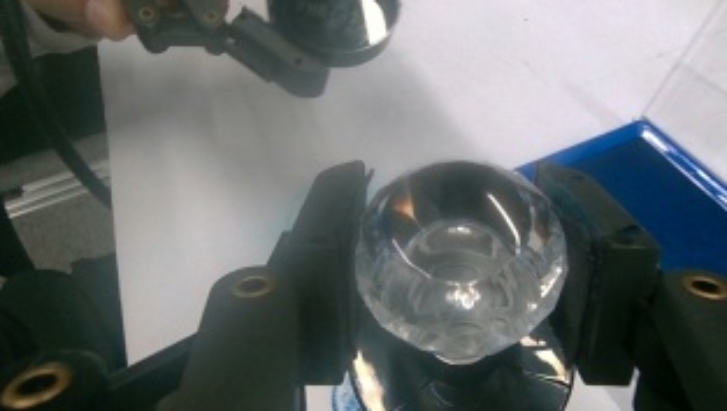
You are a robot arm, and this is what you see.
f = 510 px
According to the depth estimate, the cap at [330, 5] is 0.200 metres from the camera.
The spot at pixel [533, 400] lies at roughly 0.088 metres from the camera.
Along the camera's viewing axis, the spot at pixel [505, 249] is 0.076 metres out.
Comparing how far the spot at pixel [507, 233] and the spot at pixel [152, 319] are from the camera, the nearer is the spot at pixel [507, 233].
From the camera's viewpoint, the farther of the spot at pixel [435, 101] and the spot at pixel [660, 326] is the spot at pixel [435, 101].
